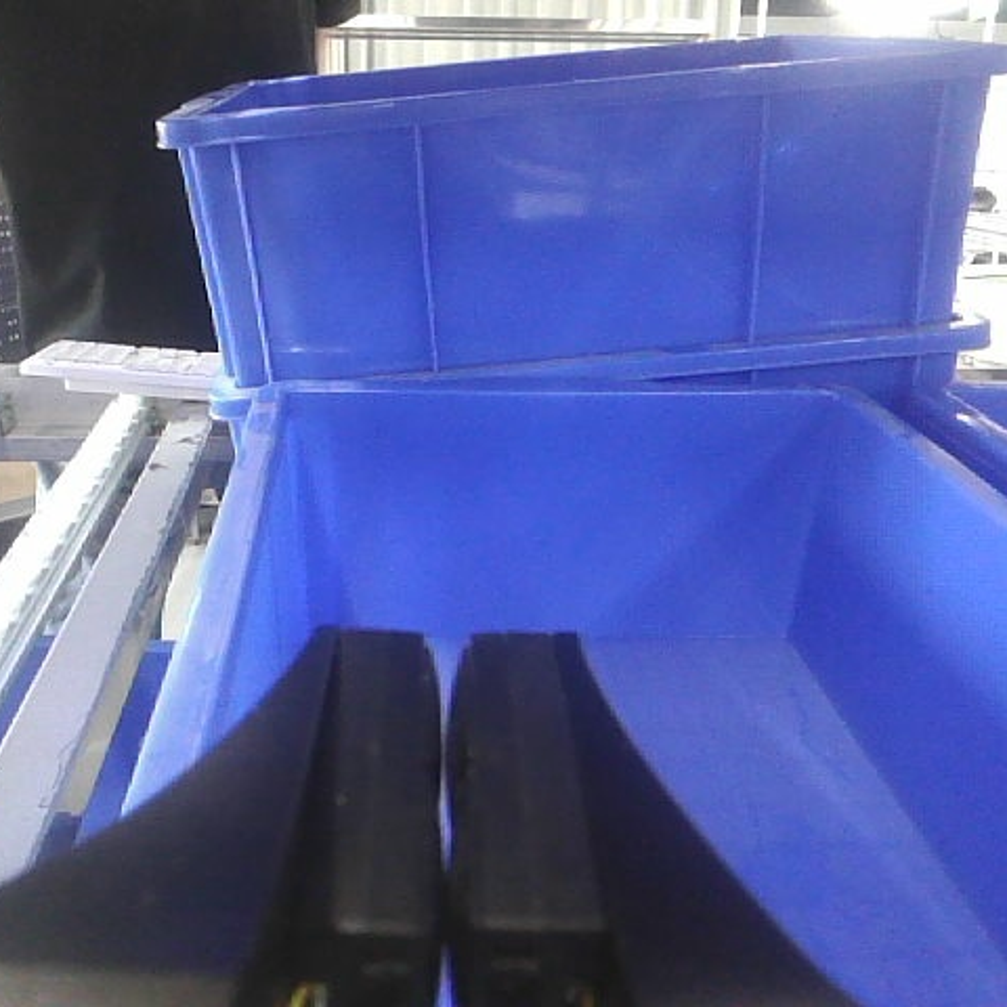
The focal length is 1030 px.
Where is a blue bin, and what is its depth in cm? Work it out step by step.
Position in the image: (764, 189)
Edge pixels: (199, 241), (972, 173)
Apparent size = √((972 - 199)² + (241 - 173)²) = 776 px
True size ≈ 43.0 cm
Distance from the camera = focal length × true size / apparent size = 1030 × 43.0 / 776 = 57.1 cm
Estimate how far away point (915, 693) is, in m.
0.51
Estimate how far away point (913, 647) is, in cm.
50.7
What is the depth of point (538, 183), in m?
0.57
